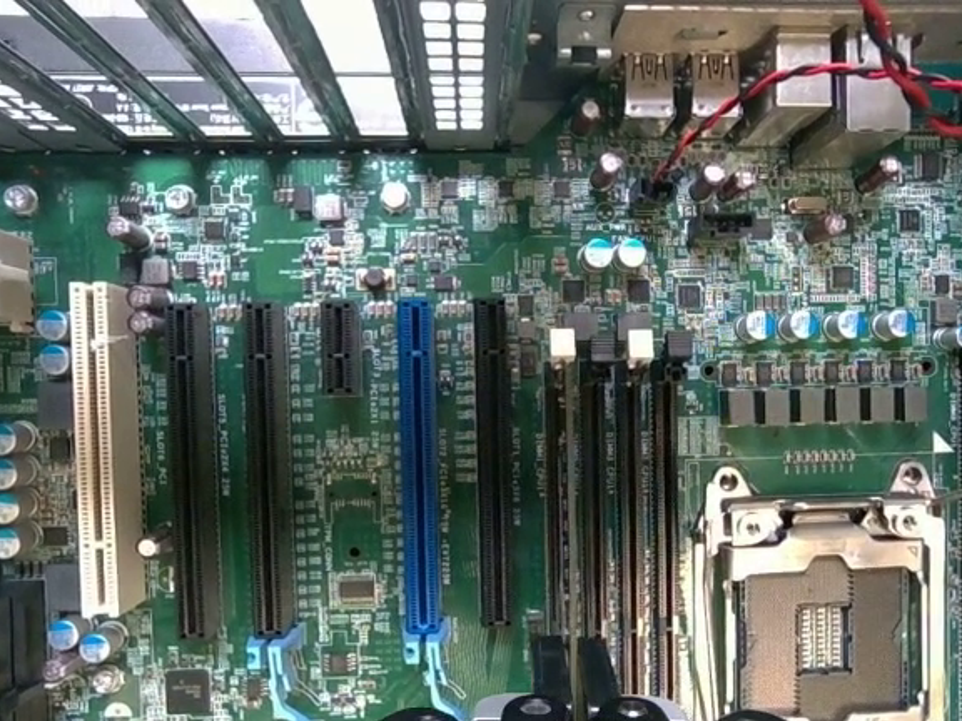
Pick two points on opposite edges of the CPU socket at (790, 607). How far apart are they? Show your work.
Physical size ≈ 7.5 cm
Edge pixels: (697, 607), (944, 607)
Size in pixels = 944 − 697 = 247 px
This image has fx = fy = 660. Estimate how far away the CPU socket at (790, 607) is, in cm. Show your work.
Distance from the camera = focal length × physical size / size in pixels = 660 × 7.5 / 247 = 20.0 cm
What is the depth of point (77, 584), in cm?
17.6
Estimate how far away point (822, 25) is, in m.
0.16
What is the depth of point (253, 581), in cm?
17.7
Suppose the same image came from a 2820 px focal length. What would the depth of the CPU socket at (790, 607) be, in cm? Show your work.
Distance from the camera = focal length × physical size / size in pixels = 2820 × 7.5 / 247 = 85.6 cm
